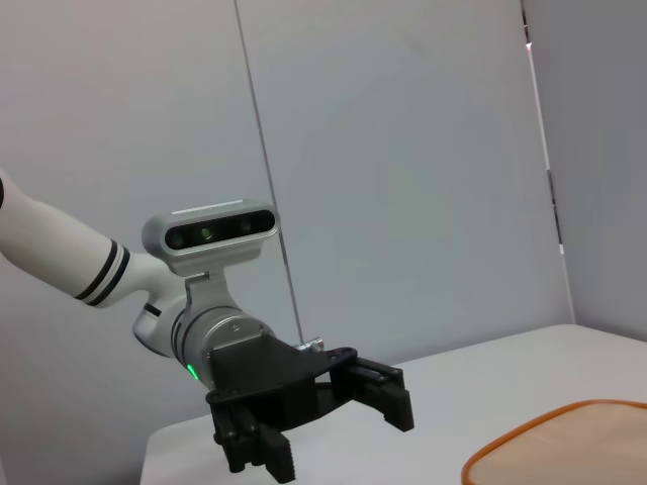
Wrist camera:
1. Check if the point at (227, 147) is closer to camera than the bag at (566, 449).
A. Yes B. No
B.
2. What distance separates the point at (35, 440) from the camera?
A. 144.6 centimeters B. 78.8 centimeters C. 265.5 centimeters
B.
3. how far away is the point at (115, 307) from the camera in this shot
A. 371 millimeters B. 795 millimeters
B.
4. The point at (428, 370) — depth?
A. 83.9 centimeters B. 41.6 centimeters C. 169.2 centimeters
A.
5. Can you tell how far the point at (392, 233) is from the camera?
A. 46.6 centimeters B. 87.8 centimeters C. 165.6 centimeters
B.
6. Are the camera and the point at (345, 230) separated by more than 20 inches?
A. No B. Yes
B.
